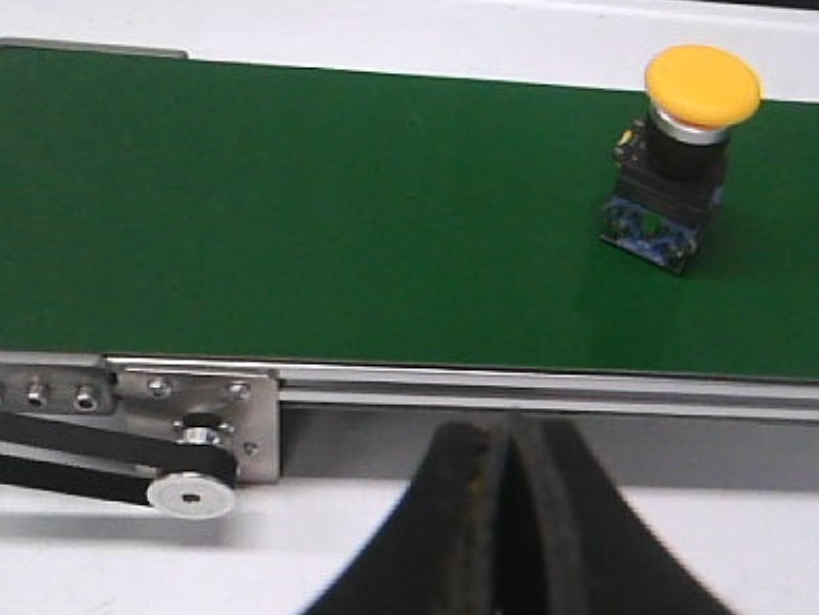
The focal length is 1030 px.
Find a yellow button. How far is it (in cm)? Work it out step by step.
Location: (702, 87)
Edge pixels: (647, 73), (760, 98)
Apparent span = sqrt((760 - 647)^2 + (98 - 73)^2) = 116 px
Physical span: about 3.7 cm
Distance from the camera = focal length * physical span / apparent span = 1030 * 3.7 / 116 = 32.9 cm
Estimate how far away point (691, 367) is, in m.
0.34
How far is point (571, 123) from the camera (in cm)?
42.3
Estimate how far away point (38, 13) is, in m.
0.53
